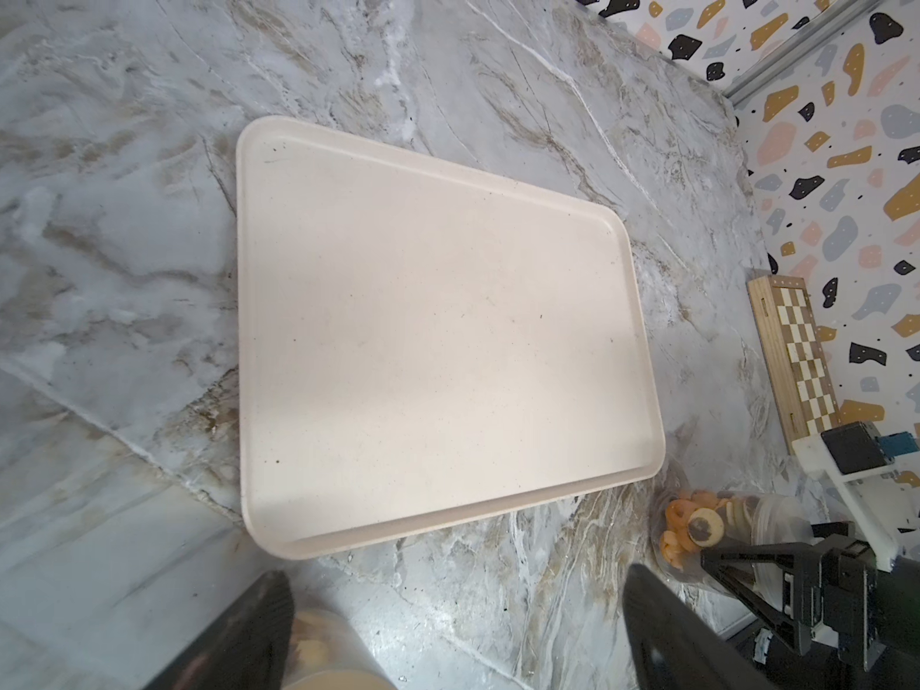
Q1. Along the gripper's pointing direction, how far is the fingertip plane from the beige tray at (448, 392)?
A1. approximately 19.7 cm

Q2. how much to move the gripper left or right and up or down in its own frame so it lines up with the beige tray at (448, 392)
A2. 0.8 cm left, 6.6 cm down

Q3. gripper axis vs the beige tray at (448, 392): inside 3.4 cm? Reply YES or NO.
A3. NO

